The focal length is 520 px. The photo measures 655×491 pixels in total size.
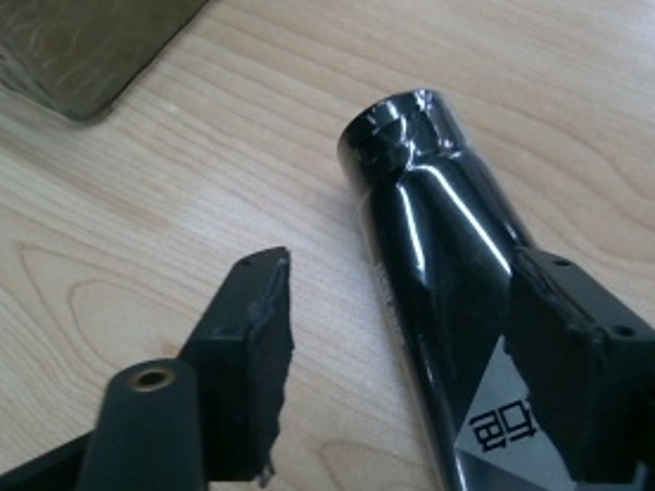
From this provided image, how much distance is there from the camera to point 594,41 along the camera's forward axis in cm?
19.3

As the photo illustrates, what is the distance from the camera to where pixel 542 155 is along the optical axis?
0.17 metres

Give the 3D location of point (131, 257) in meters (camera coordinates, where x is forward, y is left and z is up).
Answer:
(0.179, 0.066, -0.004)

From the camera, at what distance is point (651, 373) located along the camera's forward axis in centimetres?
6.7

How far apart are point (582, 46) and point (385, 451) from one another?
0.17 metres

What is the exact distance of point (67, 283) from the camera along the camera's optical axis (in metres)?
0.18

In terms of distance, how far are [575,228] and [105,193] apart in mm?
164

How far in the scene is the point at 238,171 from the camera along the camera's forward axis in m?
0.19

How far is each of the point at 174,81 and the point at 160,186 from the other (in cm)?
5.0

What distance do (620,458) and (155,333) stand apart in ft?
0.44

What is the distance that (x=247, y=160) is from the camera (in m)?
0.19

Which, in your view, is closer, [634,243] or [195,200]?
[634,243]

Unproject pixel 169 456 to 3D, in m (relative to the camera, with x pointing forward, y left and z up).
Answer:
(0.055, 0.017, -0.022)

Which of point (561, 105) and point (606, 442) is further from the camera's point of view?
point (561, 105)

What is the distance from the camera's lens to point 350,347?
0.15 m

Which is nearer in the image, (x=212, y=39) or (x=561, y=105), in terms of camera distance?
(x=561, y=105)

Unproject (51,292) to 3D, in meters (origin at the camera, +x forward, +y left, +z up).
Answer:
(0.177, 0.092, -0.016)

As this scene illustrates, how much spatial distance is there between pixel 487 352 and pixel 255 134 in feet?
0.41

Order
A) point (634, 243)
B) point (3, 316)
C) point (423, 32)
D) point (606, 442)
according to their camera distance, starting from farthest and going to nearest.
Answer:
point (423, 32) > point (3, 316) > point (634, 243) > point (606, 442)

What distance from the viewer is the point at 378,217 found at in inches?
5.41

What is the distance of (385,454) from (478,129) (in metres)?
0.11

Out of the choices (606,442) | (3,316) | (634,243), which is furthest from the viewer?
(3,316)

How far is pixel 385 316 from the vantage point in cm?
15.6
